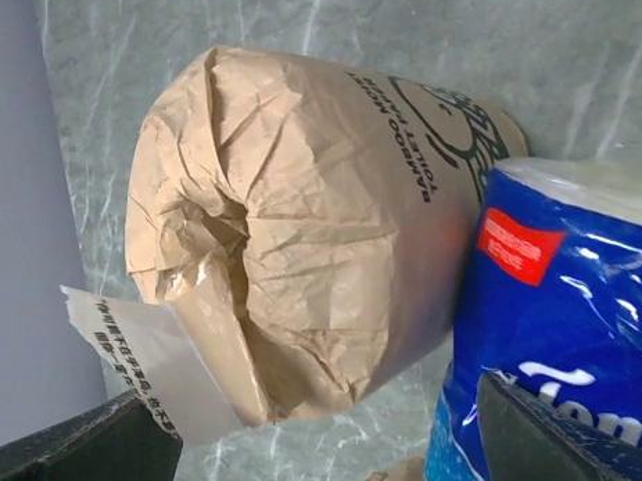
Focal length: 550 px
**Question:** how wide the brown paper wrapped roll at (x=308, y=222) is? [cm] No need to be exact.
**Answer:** Around 10 centimetres.

